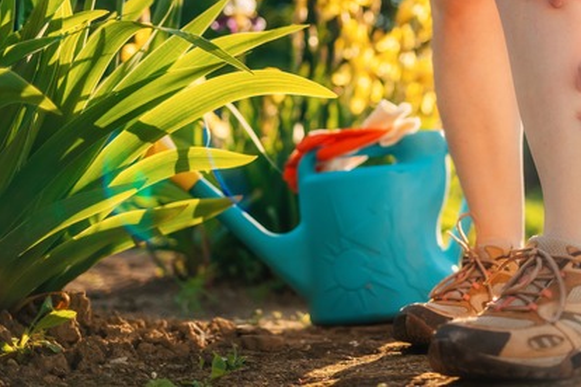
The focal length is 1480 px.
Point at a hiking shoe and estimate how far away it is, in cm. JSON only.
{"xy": [550, 318], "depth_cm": 155.5}
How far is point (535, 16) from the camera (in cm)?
161.3
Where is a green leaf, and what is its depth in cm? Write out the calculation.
Location: (195, 108)
Endpoints: (77, 184), (310, 80)
Size in the image = sqrt((310 - 77)^2 + (184 - 80)^2) = 255 px
True size: about 30.6 cm
Depth = focal length * true size / size in the image = 1480 * 30.6 / 255 = 177.6 cm
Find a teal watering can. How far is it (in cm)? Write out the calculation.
Location: (359, 232)
Endpoints: (267, 262), (444, 201)
Size in the image = sqrt((444 - 267)^2 + (262 - 201)^2) = 187 px
True size: about 28.6 cm
Depth = focal length * true size / size in the image = 1480 * 28.6 / 187 = 226.4 cm
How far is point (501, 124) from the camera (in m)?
1.903
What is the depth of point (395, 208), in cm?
226.7
